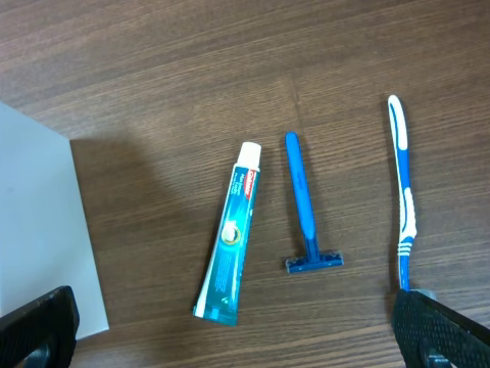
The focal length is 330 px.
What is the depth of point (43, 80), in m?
0.352
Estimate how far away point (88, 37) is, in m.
0.356
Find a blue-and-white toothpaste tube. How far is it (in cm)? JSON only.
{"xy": [215, 308], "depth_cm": 25.6}
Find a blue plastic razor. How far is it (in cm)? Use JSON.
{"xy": [317, 260], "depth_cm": 24.7}
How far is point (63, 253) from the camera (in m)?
0.264
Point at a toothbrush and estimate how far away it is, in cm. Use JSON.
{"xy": [396, 117], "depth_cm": 26.6}
